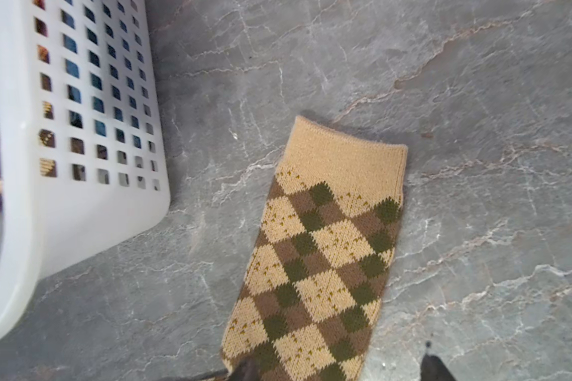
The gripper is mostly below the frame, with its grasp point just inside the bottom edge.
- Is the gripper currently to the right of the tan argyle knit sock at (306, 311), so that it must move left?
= yes
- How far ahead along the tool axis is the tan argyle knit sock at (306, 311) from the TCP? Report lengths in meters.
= 0.073
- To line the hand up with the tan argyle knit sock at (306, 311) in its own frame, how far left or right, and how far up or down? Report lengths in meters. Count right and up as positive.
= (-0.018, -0.049)
